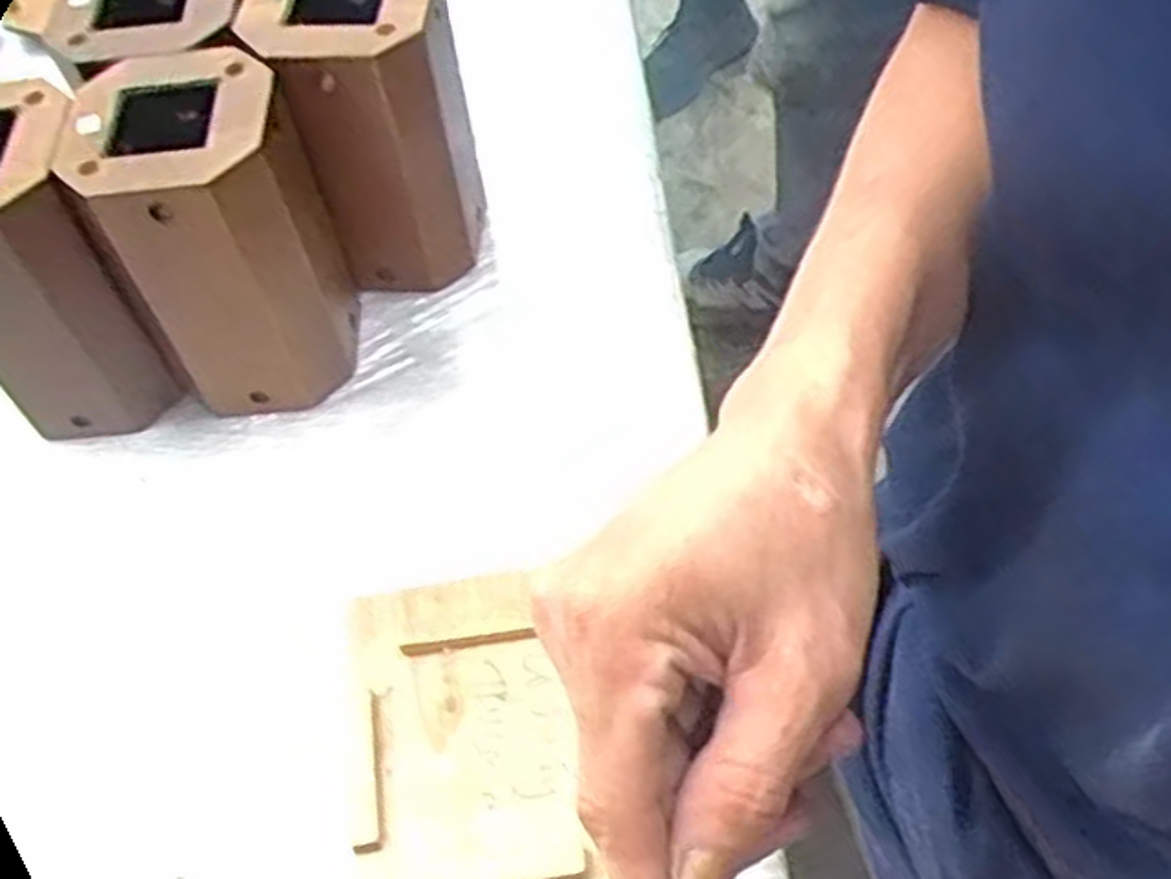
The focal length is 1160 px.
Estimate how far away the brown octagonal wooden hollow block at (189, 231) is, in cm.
59.9
